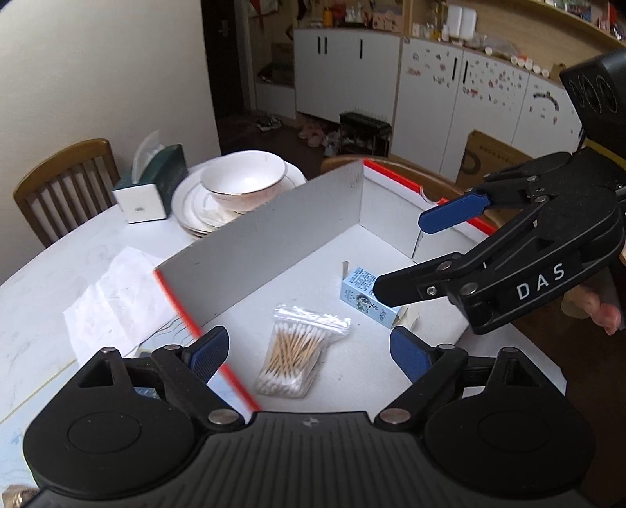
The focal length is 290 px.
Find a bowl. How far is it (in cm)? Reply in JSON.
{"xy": [242, 180], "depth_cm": 40.5}
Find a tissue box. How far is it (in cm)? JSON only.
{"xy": [146, 200], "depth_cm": 41.5}
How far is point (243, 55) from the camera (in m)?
2.389
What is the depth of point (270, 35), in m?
2.120
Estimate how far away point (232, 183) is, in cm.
39.8
